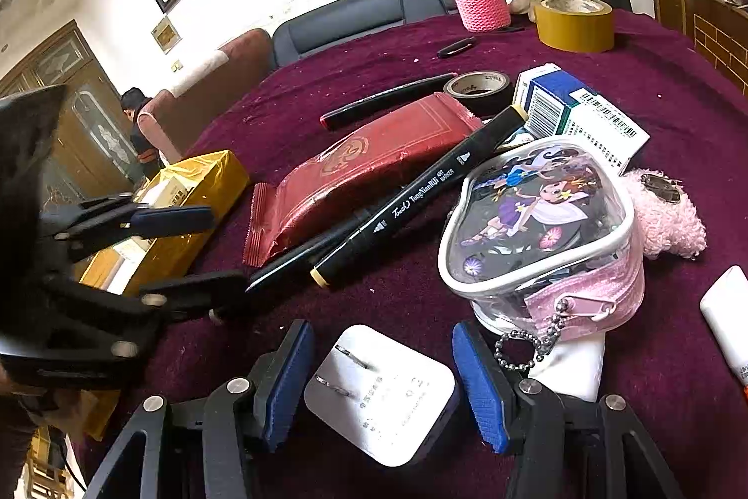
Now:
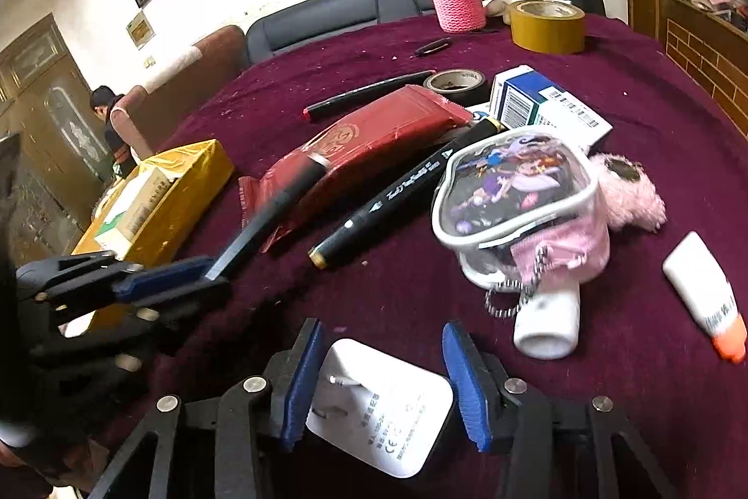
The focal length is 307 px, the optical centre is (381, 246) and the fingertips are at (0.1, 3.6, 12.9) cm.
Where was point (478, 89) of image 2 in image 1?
[502, 92]
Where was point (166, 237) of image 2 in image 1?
[180, 247]
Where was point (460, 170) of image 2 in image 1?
[476, 191]
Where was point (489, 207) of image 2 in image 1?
[505, 242]
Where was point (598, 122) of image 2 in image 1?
[635, 131]
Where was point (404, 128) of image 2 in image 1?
[413, 146]
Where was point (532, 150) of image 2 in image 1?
[557, 167]
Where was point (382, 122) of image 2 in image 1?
[392, 138]
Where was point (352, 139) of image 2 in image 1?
[359, 155]
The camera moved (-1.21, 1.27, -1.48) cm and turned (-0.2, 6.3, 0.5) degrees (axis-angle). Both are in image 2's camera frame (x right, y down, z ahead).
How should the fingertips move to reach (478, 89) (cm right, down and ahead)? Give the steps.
Match in image 1: (502, 92)
Lens distortion: too large to triangulate
Estimated depth ~ 23.1 cm
Right of the camera ~ 8.4 cm
Down from the camera ~ -13.6 cm
From the fingertips = (right, down, depth) - fingertips = (8.4, -13.6, 23.1) - (0.1, 3.6, 12.9) = (8.3, -17.2, 10.2) cm
If I closed now, would that point be between the fingertips? no
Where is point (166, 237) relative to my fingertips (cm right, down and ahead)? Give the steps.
Match in image 1: (180, 247)
Lens distortion: too large to triangulate
Estimated depth ~ 22.2 cm
Right of the camera ~ -19.0 cm
Down from the camera ~ -0.8 cm
From the fingertips = (right, down, depth) - fingertips = (-19.0, -0.8, 22.2) - (0.1, 3.6, 12.9) = (-19.1, -4.4, 9.3) cm
If I closed now, would that point be between the fingertips? no
